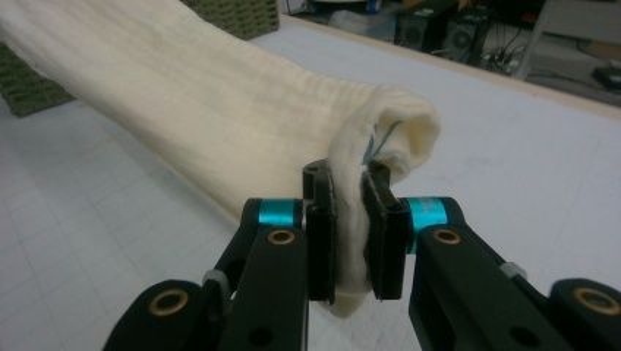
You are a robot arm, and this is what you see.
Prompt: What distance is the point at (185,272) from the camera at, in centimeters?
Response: 20.1

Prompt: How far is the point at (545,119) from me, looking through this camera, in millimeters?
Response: 319

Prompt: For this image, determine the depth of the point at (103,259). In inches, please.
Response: 8.3

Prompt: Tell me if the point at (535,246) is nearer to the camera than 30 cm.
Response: yes

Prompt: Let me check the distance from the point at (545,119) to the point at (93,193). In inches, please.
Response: 16.7

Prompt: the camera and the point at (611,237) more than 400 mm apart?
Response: no

